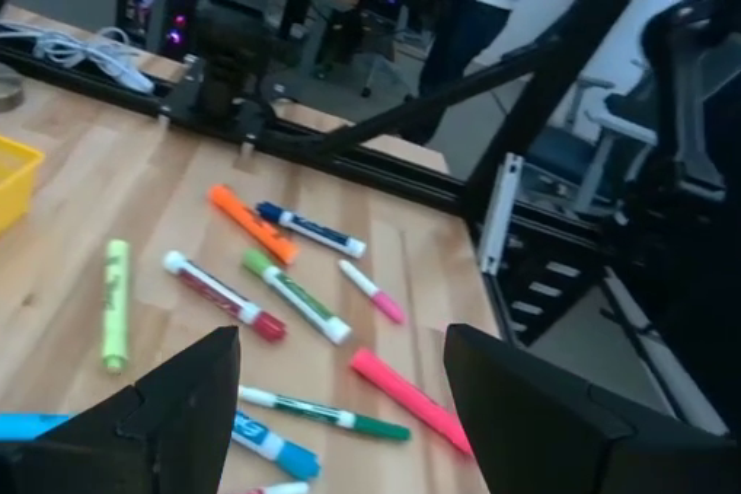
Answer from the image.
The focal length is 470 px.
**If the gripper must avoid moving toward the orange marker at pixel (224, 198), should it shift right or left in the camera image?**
right

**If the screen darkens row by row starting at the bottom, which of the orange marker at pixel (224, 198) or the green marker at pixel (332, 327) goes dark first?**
the green marker

